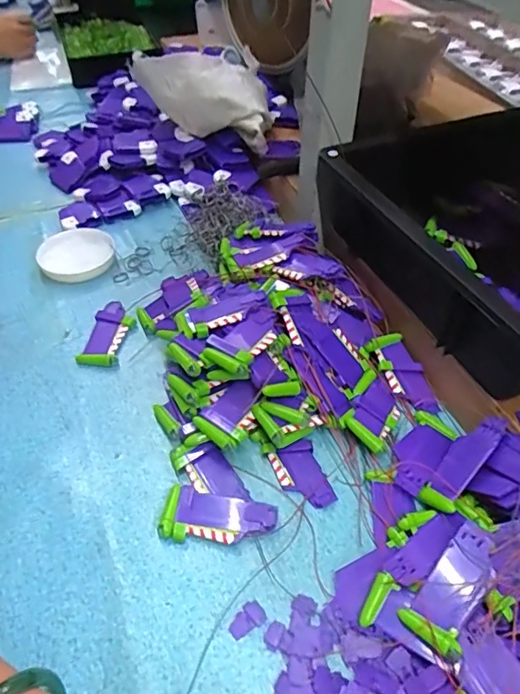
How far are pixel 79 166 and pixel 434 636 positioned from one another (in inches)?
29.05

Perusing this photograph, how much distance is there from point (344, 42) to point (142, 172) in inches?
15.90

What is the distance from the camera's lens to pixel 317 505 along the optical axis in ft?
1.397

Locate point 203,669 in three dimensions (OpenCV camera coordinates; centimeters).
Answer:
(-3.8, 21.8, 35.0)

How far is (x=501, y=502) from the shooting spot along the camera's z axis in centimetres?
38.5

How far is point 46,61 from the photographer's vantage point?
117.1 cm

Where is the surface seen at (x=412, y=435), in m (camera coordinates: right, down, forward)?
(0.137, 0.079, 0.465)

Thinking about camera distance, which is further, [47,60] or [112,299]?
[47,60]

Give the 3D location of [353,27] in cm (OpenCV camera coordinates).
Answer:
(8.2, -27.8, 45.0)

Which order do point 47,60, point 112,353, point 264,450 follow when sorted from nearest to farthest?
point 264,450
point 112,353
point 47,60

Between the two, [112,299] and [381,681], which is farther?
[112,299]

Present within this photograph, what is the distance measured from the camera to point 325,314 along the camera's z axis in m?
0.513

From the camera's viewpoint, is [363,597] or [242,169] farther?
[242,169]

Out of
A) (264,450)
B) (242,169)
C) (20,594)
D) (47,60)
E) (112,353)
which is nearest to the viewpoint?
(20,594)

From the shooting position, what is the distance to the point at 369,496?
0.430 m

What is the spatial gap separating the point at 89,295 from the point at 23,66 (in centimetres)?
83.1

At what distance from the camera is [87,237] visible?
26.18 inches

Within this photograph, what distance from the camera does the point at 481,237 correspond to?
0.573 m

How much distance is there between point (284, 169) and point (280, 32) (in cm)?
32.0

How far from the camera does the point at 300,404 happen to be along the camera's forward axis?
46.1cm

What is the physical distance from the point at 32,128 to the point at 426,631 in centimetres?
97.2

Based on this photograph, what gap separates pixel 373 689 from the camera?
13.23 inches

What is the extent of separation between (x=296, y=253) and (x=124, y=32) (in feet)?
2.894
